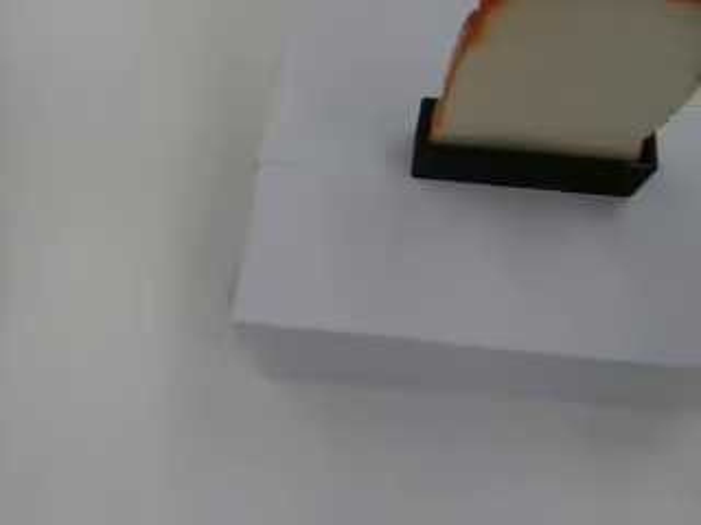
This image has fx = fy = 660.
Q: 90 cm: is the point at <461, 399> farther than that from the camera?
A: no
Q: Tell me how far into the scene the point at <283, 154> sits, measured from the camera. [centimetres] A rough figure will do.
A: 36 cm
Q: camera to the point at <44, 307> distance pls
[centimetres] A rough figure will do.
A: 40 cm
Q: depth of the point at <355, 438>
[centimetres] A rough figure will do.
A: 37 cm
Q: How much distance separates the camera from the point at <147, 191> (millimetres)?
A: 426 mm
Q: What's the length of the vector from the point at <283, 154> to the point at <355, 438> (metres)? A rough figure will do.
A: 0.16 m
